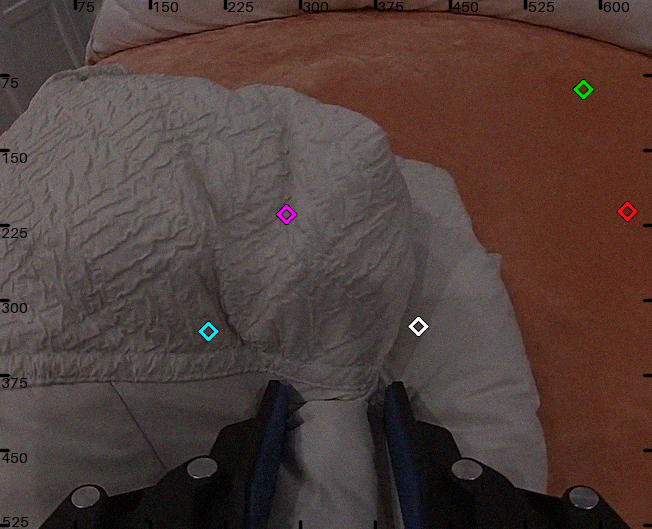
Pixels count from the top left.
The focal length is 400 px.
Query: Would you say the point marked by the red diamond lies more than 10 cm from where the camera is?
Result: Yes
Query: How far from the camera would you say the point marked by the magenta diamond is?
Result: 11.3 cm
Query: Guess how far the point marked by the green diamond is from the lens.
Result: 33.7 cm
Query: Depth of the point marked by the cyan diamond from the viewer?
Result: 10.8 cm
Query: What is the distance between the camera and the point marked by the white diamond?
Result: 13.6 cm
